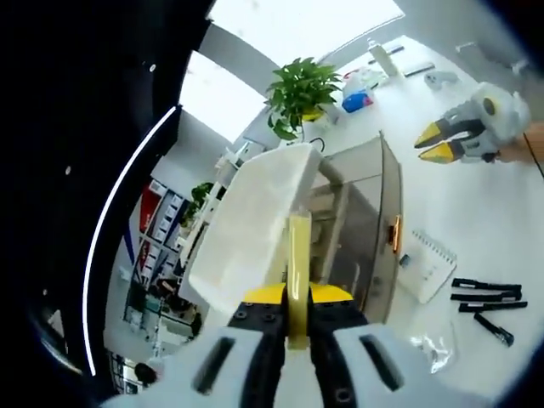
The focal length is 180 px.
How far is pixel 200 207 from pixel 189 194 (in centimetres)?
173.7

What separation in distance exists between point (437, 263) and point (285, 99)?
0.781 metres

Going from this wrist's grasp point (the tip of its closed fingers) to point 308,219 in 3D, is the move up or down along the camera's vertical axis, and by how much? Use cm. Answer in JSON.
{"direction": "up", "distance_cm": 4.5}

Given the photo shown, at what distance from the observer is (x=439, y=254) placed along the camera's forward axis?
0.671ft

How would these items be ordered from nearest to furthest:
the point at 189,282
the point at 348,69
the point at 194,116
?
the point at 189,282
the point at 348,69
the point at 194,116

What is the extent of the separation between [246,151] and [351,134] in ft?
8.531

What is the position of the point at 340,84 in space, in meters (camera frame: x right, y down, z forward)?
(0.245, -0.615, 0.699)

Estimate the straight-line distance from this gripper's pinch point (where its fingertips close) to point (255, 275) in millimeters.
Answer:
60

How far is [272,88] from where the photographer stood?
26.99 inches

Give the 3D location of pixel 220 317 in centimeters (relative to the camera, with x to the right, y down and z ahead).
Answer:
(-30.7, 47.1, 63.9)

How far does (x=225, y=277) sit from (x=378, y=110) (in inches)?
27.52

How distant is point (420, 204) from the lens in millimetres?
284

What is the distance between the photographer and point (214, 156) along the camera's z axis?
4.310 metres

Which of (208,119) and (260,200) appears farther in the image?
(208,119)

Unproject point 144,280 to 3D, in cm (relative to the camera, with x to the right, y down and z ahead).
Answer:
(-370.4, 178.5, 316.1)

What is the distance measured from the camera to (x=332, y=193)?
24.5cm

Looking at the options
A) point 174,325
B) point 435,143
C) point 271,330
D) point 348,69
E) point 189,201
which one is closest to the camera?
point 271,330

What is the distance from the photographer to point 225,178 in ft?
9.003

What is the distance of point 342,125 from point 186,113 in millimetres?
3823

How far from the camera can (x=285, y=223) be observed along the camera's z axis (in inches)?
7.08

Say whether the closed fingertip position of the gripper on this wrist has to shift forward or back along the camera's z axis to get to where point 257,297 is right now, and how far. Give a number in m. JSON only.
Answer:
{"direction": "back", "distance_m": 0.033}

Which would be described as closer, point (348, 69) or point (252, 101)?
point (348, 69)

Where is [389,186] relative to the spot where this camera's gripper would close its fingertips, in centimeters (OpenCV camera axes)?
(9.4, -7.2, 2.2)

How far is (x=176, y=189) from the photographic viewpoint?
13.209 ft

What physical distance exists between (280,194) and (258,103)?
2.939 m

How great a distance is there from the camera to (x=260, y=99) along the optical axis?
8.062ft

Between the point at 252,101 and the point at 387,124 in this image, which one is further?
the point at 252,101
